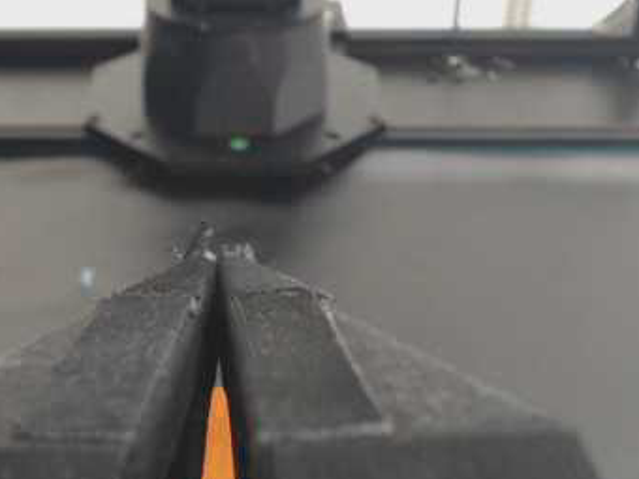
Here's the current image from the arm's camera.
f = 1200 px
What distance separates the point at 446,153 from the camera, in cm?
77.2 cm
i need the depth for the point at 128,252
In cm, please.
65.0 cm
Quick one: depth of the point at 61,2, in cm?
115.1 cm
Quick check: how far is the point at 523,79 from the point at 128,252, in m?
0.360 m
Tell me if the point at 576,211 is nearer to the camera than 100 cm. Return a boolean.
True
